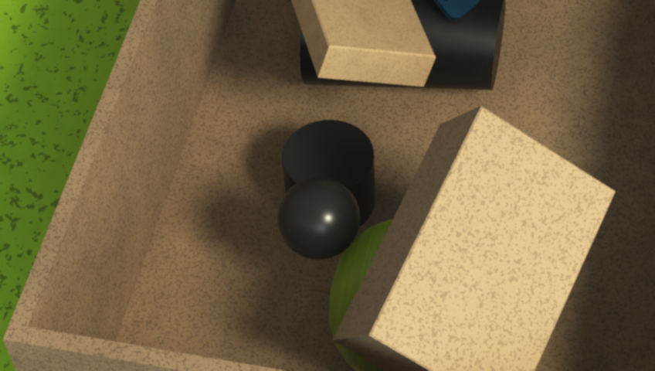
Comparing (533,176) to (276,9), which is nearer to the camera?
(533,176)

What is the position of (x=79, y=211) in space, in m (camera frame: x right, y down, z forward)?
(-0.113, 0.012, 0.673)

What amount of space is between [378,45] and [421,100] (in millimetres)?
121

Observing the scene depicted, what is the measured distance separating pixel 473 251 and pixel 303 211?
0.317 ft

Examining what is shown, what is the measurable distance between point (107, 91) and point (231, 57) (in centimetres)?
17.7

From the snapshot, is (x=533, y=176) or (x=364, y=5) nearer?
(x=533, y=176)

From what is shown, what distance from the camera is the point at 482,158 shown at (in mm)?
642

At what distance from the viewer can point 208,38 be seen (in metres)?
0.851

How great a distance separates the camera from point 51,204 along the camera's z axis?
81.7 centimetres

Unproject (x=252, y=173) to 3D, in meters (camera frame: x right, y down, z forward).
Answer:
(-0.041, -0.007, 0.821)

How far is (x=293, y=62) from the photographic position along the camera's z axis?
2.851ft

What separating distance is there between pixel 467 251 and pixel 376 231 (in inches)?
3.08

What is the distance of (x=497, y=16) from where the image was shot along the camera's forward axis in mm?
799

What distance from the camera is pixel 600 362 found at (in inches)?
29.10

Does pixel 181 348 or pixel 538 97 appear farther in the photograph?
pixel 538 97

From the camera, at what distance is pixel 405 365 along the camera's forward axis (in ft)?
2.076

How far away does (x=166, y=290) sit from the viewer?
0.776m

